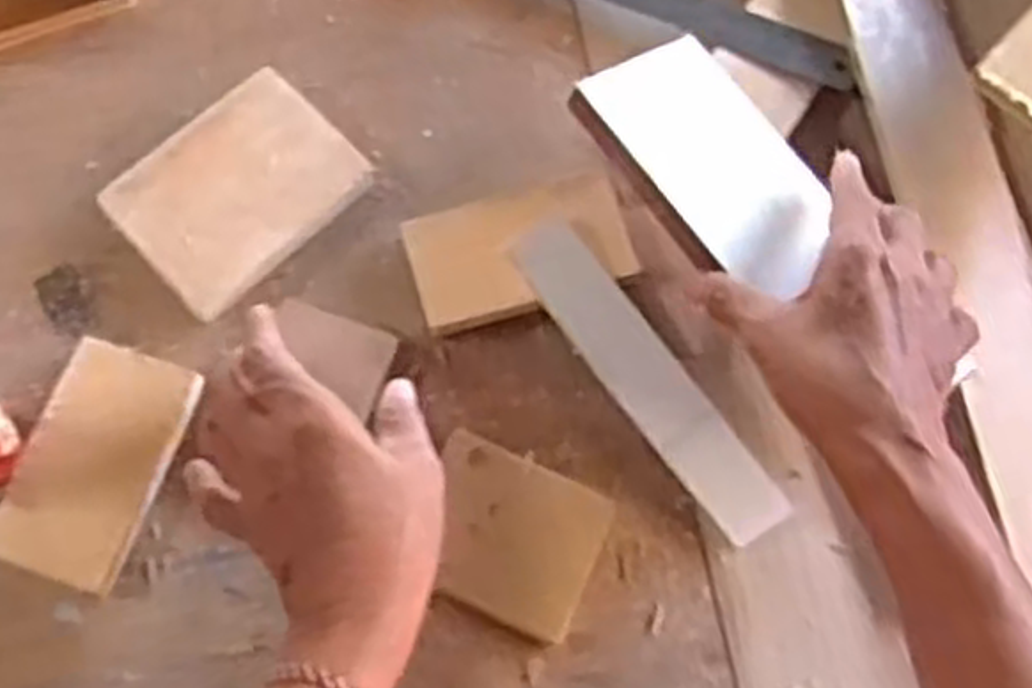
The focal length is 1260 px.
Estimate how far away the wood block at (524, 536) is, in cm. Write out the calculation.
Edge pixels: (442, 451), (611, 526)
True span ≈ 7.6 cm
Apparent span = √((611 - 442)² + (526 - 451)²) = 185 px
Distance = focal length × true span / apparent span = 1260 × 7.6 / 185 = 51.8 cm
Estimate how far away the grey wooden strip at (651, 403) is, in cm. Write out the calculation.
Edge pixels: (528, 232), (766, 532)
True span ≈ 16.4 cm
Apparent span = √((766 - 528)² + (532 - 232)²) = 383 px
Distance = focal length × true span / apparent span = 1260 × 16.4 / 383 = 54.0 cm
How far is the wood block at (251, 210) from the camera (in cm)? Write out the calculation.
Edge pixels: (147, 264), (323, 114)
True span ≈ 10.8 cm
Apparent span = √((323 - 147)² + (264 - 114)²) = 231 px
Distance = focal length × true span / apparent span = 1260 × 10.8 / 231 = 58.9 cm
